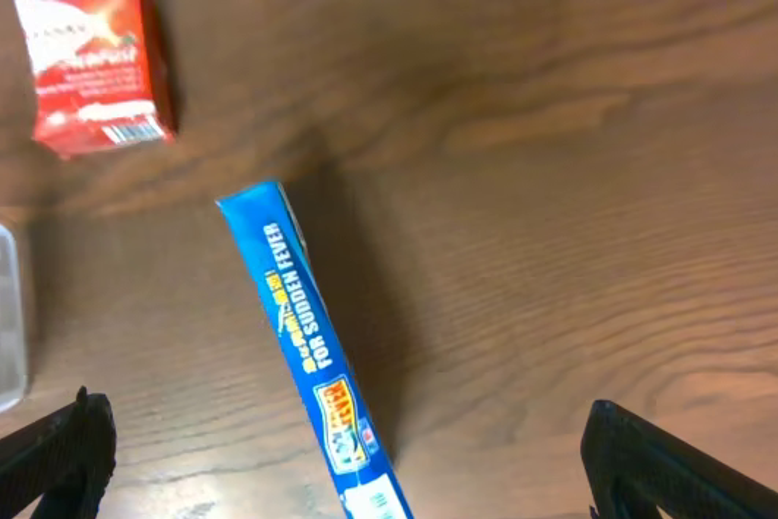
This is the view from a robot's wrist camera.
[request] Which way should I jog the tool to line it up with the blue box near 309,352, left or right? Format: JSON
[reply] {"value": "left"}
